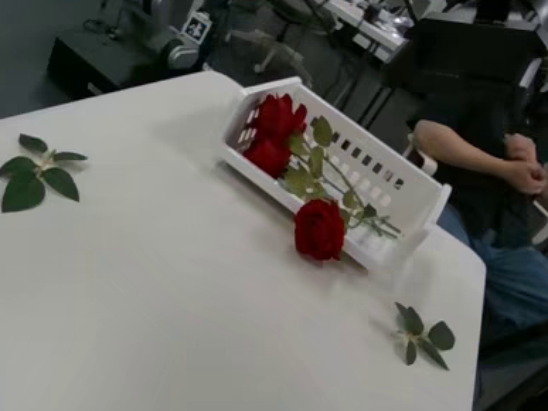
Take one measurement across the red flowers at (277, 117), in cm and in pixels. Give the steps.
True span ~ 8.2 cm
Opposite edges: (257, 110), (304, 126)
Apparent span = sqrt((304 - 257)**2 + (126 - 110)**2) = 50 px
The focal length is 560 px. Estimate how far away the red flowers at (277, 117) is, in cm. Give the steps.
Distance from the camera = focal length * true span / apparent span = 560 * 8.2 / 50 = 91.8 cm
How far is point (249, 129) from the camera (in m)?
0.951
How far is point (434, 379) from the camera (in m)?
0.759
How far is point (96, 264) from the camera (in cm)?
61.4
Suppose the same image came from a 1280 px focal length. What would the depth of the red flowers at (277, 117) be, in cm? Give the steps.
Distance from the camera = focal length * true span / apparent span = 1280 * 8.2 / 50 = 209.9 cm
